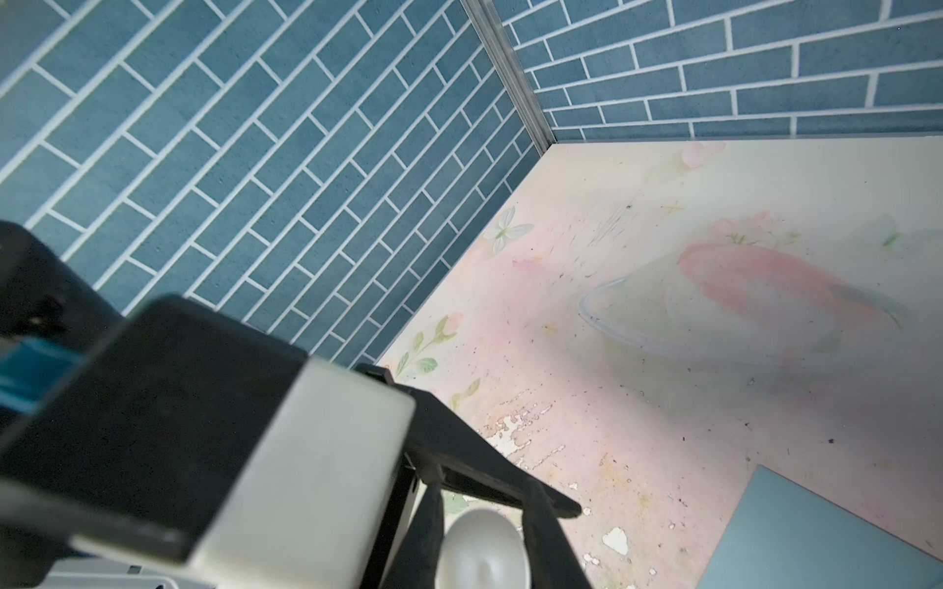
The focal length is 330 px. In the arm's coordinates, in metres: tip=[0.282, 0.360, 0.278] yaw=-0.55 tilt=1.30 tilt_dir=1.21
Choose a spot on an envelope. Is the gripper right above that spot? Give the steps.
Envelope: at (817, 535)
Spot straight below the gripper: below the picture
Error right in the picture: about 0.104 m
Error up in the picture: about 0.022 m
Picture right, in the arm's axes = (cos(yaw), sin(yaw)) = (cos(-0.55), sin(-0.55)) = (0.853, -0.523)
Picture up, in the arm's axes = (-sin(yaw), cos(yaw)) = (0.523, 0.853)
Move = error right * picture right + error up * picture up = 0.104 * (0.853, -0.523) + 0.022 * (0.523, 0.853) = (0.100, -0.036) m
Target = tip + move = (0.282, 0.360) + (0.100, -0.036) = (0.382, 0.324) m
Distance to move = sqrt(0.100^2 + (-0.036)^2) = 0.106 m
Lined up (within 0.02 m)? 0.106 >= 0.02, so no
